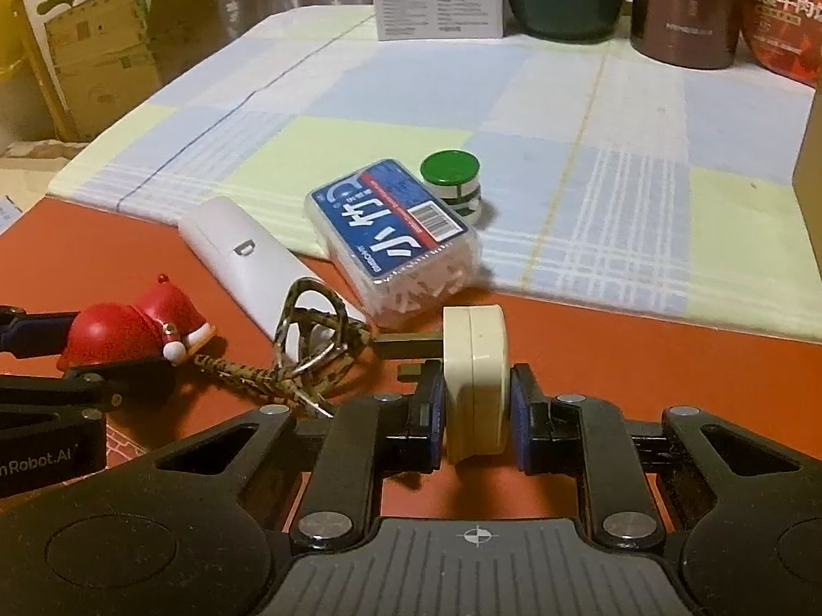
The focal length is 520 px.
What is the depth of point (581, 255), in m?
0.255
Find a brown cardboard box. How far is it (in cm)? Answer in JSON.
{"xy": [124, 44], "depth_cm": 87.7}
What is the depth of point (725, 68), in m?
0.440
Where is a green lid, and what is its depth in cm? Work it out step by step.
Position in the image: (449, 167)
Opposite edges: (420, 168), (479, 168)
Apparent span = 479 - 420 = 59 px
True span ≈ 3.0 cm
Depth = focal length × true span / apparent span = 520 × 3.0 / 59 = 26.4 cm
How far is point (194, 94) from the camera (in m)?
0.446
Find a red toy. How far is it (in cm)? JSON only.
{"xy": [163, 323], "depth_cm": 19.2}
